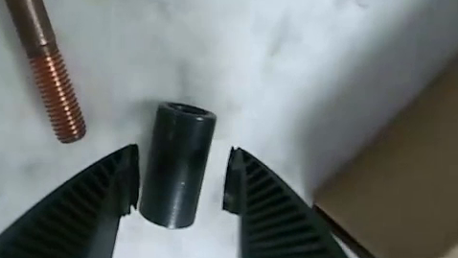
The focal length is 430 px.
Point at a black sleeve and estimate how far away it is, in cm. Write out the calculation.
Position in the image: (177, 145)
Edge pixels: (148, 160), (204, 172)
Apparent span = √((204 - 148)² + (172 - 160)²) = 57 px
True span ≈ 1.6 cm
Depth = focal length × true span / apparent span = 430 × 1.6 / 57 = 12.1 cm
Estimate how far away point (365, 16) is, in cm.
13.0
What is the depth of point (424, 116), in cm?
12.2
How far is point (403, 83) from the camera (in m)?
0.135
